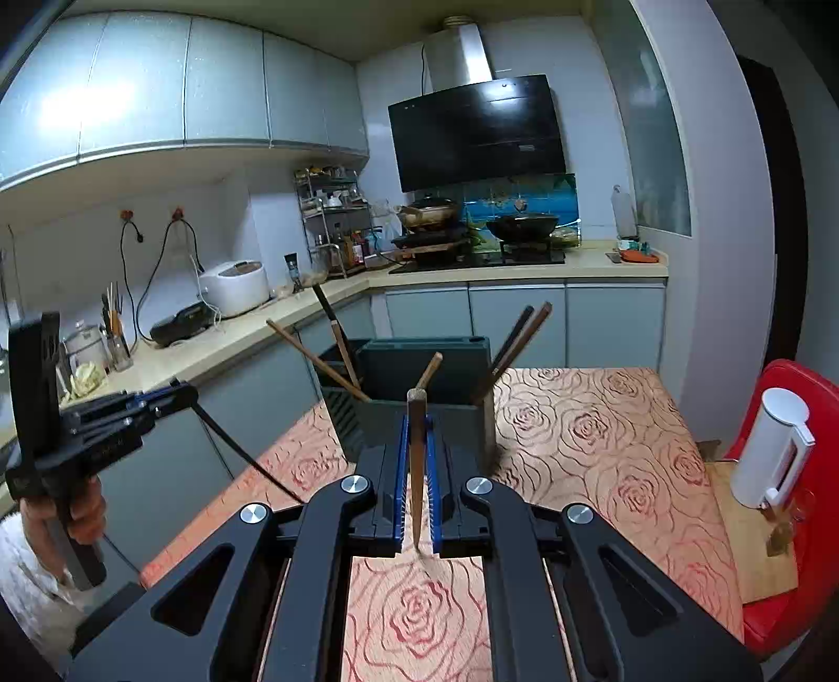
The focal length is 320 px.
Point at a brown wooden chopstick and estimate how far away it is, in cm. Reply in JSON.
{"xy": [319, 363], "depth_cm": 35.8}
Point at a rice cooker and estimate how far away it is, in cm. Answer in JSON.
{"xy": [234, 287], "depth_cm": 107.9}
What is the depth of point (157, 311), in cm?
104.9
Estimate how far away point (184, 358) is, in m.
0.736
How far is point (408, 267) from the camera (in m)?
1.415
